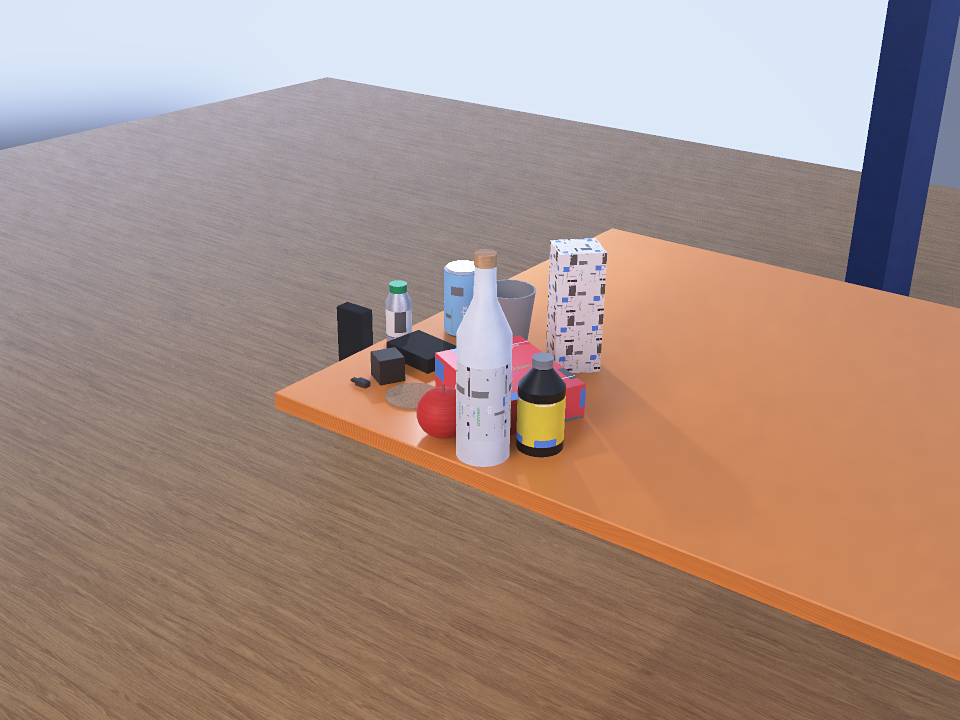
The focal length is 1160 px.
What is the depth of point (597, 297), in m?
1.835
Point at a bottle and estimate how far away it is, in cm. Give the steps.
Location: (398, 311)
Opposite edges: (397, 280), (399, 336)
Apparent size = sqrt((399 - 397)^2 + (336 - 280)^2) = 56 px
Real size ≈ 9.6 cm
Depth = focal length * real size / apparent size = 1160 * 9.6 / 56 = 198.9 cm
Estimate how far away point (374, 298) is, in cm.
424.5
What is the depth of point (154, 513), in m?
2.919
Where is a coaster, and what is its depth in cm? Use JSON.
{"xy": [407, 395], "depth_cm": 179.8}
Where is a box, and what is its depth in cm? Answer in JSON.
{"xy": [420, 349], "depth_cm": 190.3}
